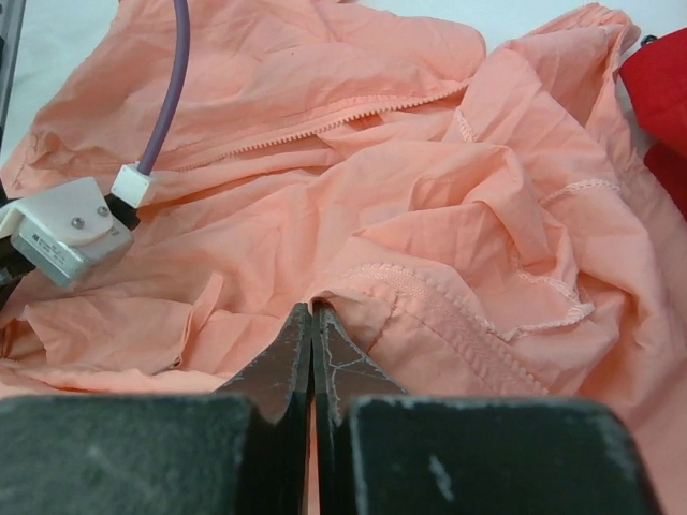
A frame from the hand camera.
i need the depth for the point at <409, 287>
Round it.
14 centimeters or so.

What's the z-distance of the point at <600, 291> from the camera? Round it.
Roughly 23 centimeters from the viewpoint.

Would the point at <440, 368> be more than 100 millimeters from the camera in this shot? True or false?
true

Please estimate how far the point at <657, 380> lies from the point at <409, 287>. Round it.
The distance is about 15 centimeters.

